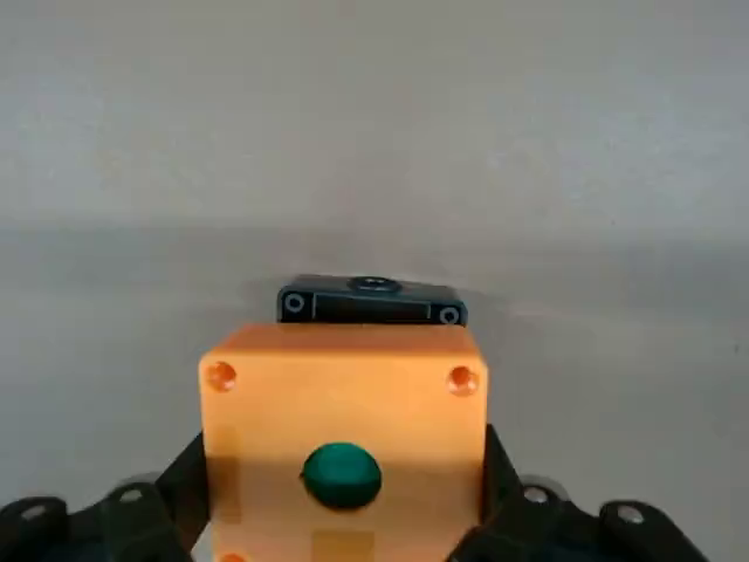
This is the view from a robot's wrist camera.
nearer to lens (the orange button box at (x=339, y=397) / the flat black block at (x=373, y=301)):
the orange button box
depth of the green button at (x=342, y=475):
12.6cm
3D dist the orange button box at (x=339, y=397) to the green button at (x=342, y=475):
2.3cm
